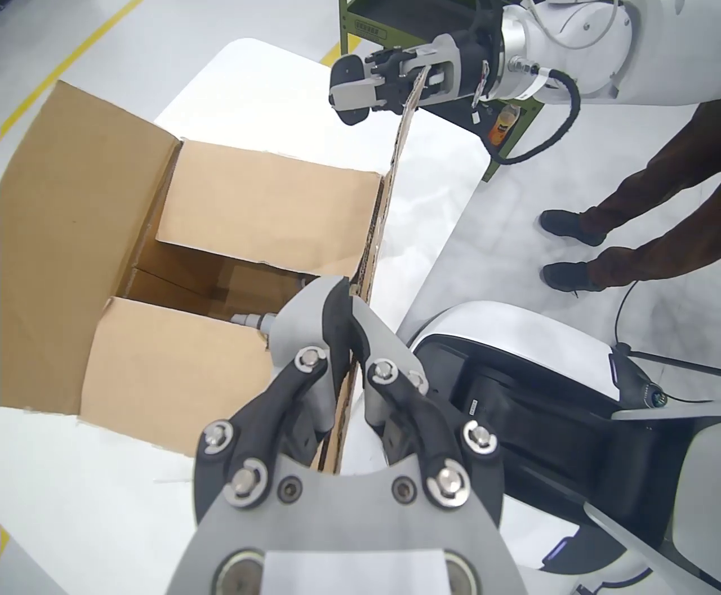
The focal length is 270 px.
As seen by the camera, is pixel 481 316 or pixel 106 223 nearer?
pixel 106 223

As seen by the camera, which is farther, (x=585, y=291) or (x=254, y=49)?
(x=585, y=291)

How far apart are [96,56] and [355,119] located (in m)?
2.25

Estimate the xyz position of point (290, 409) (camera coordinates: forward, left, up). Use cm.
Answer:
(7.9, 1.8, -3.2)

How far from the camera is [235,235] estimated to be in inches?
11.24

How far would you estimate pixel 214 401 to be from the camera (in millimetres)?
231

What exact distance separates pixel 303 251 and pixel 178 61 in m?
1.89

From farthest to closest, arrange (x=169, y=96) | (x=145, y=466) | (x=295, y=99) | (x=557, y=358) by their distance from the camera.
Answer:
1. (x=169, y=96)
2. (x=557, y=358)
3. (x=295, y=99)
4. (x=145, y=466)

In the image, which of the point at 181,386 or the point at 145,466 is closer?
the point at 181,386

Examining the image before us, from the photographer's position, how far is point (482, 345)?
2.161ft

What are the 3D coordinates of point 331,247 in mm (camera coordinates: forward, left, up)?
(277, 19, 55)

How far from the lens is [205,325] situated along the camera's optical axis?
0.24 metres

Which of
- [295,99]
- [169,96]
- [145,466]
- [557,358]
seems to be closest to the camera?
[145,466]

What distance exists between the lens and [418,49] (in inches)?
9.02

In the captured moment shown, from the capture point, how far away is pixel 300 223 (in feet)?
0.93

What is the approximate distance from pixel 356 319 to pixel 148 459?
44.1cm

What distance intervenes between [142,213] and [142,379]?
0.556 ft

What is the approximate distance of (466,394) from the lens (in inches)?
27.86

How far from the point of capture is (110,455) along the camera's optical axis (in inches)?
14.40

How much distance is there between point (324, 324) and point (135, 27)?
2.50 m

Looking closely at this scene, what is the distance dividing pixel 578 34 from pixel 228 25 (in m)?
2.04

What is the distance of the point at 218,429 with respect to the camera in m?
0.07

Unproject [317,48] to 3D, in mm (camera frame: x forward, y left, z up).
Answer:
(1379, 175, 1359)
